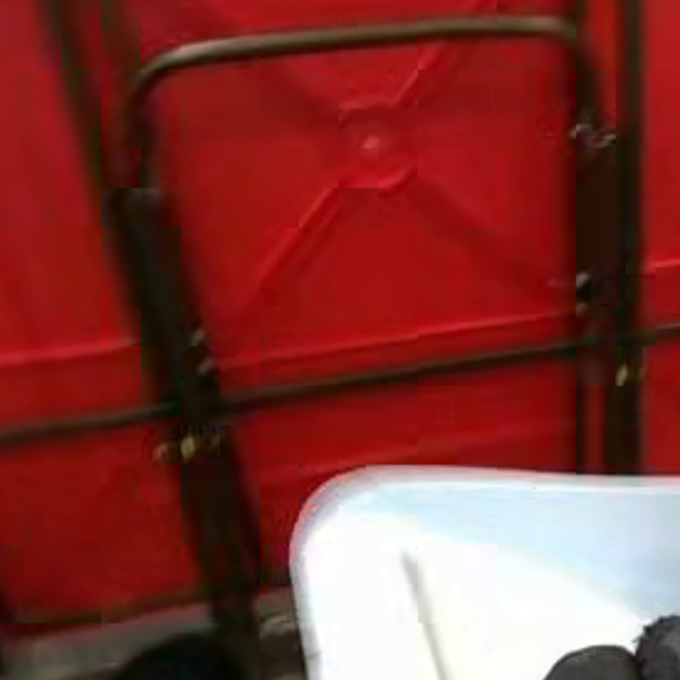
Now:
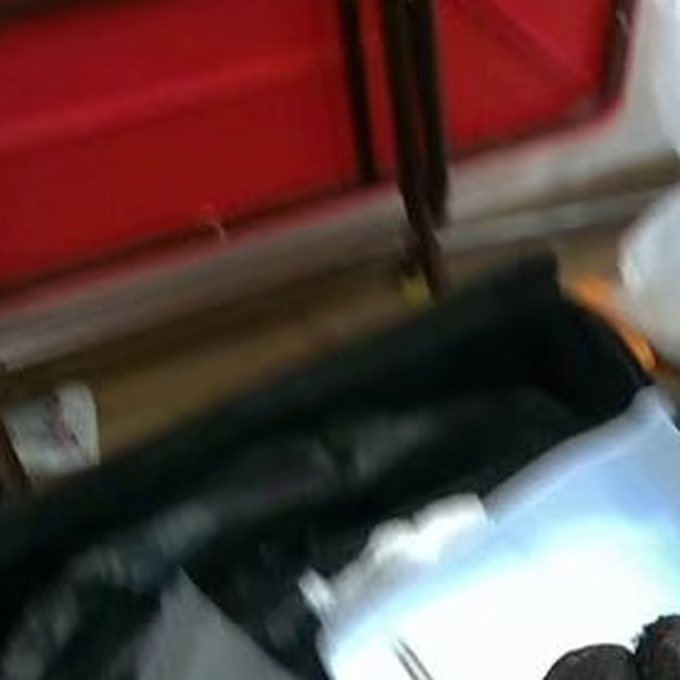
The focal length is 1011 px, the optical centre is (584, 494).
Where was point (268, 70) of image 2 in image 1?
[514, 432]
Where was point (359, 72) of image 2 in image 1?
[582, 437]
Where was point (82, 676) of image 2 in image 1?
out of view
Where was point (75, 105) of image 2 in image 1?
[374, 449]
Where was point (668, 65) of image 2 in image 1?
out of view
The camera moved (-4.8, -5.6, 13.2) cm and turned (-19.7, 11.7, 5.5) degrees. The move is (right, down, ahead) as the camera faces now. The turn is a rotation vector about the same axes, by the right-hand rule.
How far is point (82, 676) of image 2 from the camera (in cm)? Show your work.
Match in image 1: out of view, so can't triangulate
Estimated depth: about 57.1 cm
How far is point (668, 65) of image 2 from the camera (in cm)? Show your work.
Match in image 1: out of view, so can't triangulate
Estimated depth: about 93.8 cm
